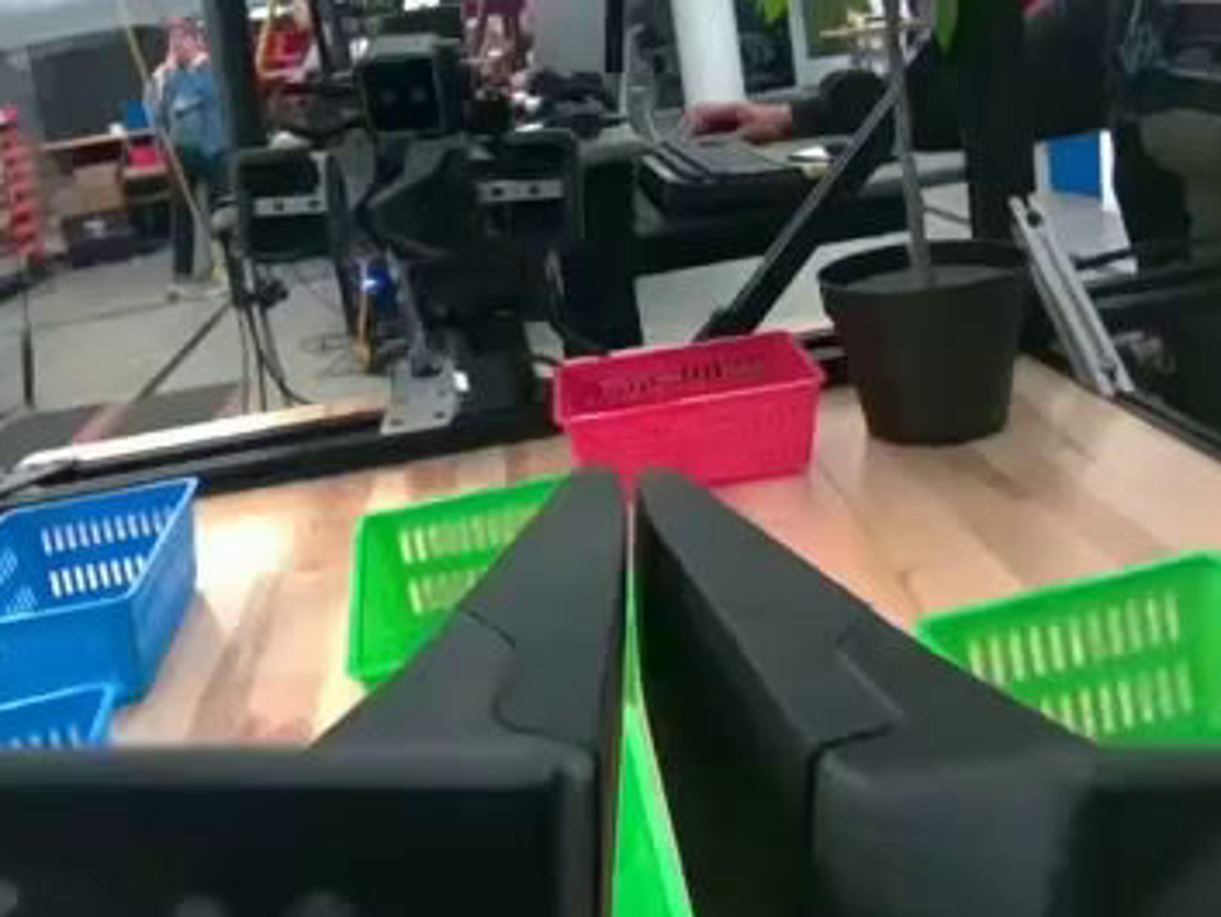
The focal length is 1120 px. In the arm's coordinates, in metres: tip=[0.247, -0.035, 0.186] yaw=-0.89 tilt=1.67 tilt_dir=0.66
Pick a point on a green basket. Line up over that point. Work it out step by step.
Green basket: pixel (1174, 652)
Going straight down, the gripper lands: below the image
Error right in the image ≈ 0.194 m
Error up in the image ≈ 0.260 m
Image right, in the arm's axes = (cos(yaw), sin(yaw)) = (cos(-0.89), sin(-0.89)) = (0.629, -0.777)
Image up, in the arm's axes = (-sin(yaw), cos(yaw)) = (0.777, 0.629)
Move = error right * image right + error up * image up = 0.194 * (0.629, -0.777) + 0.260 * (0.777, 0.629) = (0.324, 0.013) m
New position = tip + move = (0.247, -0.035) + (0.324, 0.013) = (0.571, -0.022) m
Length of the move = sqrt(0.324^2 + 0.013^2) = 0.324 m
Lined up to begin with (within 0.02 m)? 0.324 >= 0.02, so no
